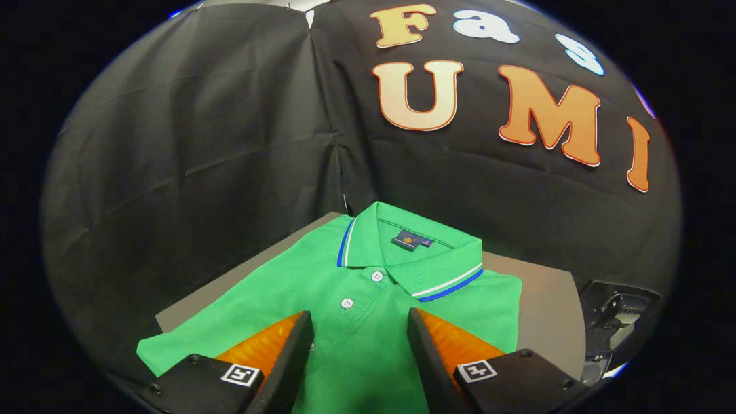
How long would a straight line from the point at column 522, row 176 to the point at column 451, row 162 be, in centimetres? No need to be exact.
roughly 26 centimetres

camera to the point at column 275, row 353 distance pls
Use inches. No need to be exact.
roughly 3 inches

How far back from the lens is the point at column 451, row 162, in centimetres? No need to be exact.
roughly 75 centimetres

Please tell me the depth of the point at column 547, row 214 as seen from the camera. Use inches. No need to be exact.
roughly 23 inches

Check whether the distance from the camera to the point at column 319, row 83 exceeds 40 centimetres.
yes

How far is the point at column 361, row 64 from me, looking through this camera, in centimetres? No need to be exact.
roughly 75 centimetres

